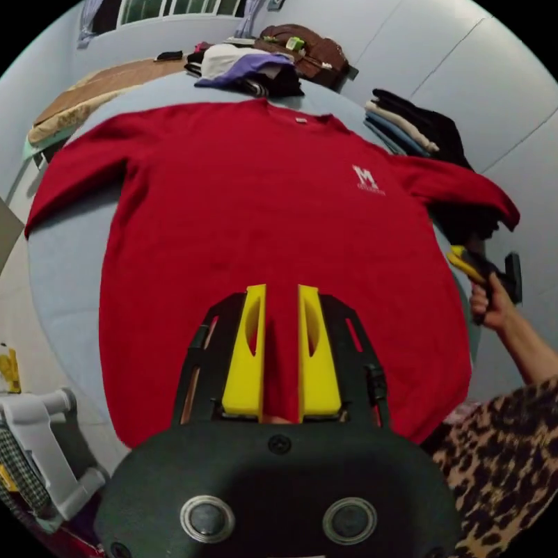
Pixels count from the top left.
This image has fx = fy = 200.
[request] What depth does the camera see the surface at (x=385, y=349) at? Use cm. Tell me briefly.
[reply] The surface at (x=385, y=349) sits 22.5 cm from the camera.
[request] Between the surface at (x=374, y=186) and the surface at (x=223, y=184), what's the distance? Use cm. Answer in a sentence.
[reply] The direct distance between the surface at (x=374, y=186) and the surface at (x=223, y=184) works out to 30.7 cm.
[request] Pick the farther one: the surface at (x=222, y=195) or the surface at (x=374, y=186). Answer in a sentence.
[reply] Checking the surface at (x=222, y=195) against the surface at (x=374, y=186), the farther from the camera turns out to be the surface at (x=374, y=186).
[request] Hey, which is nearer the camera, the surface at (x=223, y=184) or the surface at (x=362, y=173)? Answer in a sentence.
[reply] Weighing the surface at (x=223, y=184) against the surface at (x=362, y=173) for camera distance, the nearer is the surface at (x=223, y=184).
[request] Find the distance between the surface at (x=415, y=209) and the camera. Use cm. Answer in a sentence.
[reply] The surface at (x=415, y=209) appears at a camera distance of 38.8 cm.
